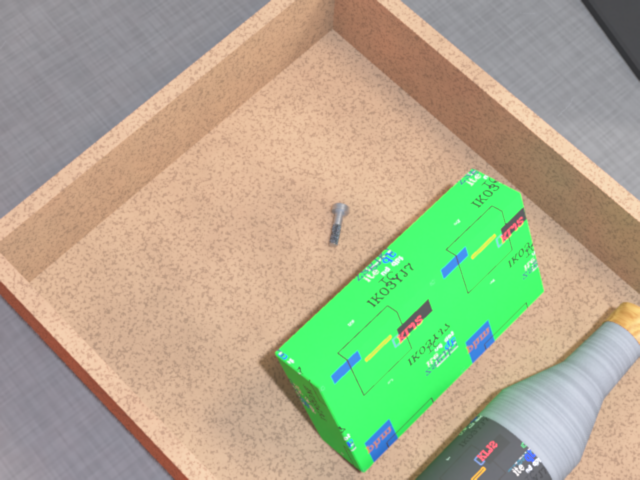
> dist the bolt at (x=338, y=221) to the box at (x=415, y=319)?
12.4 cm.
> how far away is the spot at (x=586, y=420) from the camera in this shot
65.3 cm.
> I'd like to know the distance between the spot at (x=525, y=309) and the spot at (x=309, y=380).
17.0 cm.
